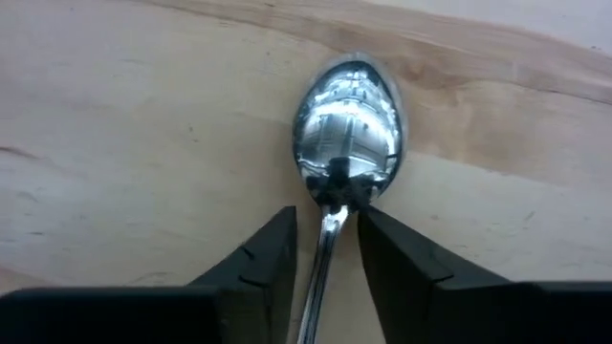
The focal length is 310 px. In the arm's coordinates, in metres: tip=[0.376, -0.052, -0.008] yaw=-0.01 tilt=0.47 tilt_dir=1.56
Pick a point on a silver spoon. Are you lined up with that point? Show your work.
Silver spoon: pixel (351, 120)
Spot straight below the gripper: (335, 223)
Error right in the picture ≈ 0.005 m
Error up in the picture ≈ 0.034 m
Picture right, in the arm's axes = (cos(yaw), sin(yaw)) = (cos(-0.01), sin(-0.01)) = (1.000, -0.010)
Picture up, in the arm's axes = (-sin(yaw), cos(yaw)) = (0.010, 1.000)
Move = error right * picture right + error up * picture up = 0.005 * (1.000, -0.010) + 0.034 * (0.010, 1.000) = (0.005, 0.034) m
Goal = tip + move = (0.376, -0.052) + (0.005, 0.034) = (0.381, -0.018) m
Distance to move = sqrt(0.005^2 + 0.034^2) = 0.034 m
Lined up (within 0.02 m)? 0.034 >= 0.02, so no
